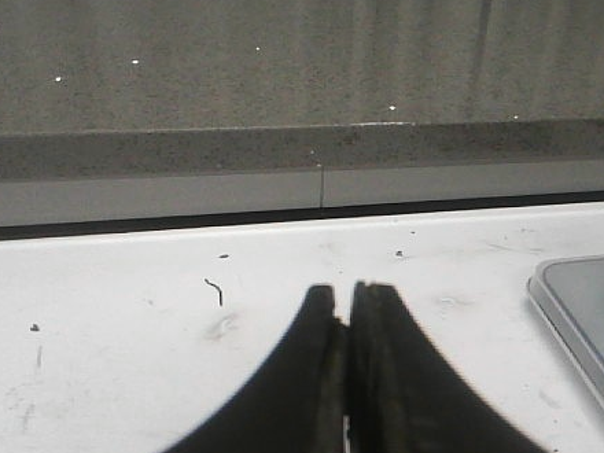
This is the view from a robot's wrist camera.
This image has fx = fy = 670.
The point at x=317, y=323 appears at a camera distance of 10.7cm.
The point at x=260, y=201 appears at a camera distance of 59.7cm.
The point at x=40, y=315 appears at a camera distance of 50.3cm.
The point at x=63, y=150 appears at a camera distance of 54.2cm.
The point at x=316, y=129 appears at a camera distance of 55.7cm.
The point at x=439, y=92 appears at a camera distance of 61.9cm.
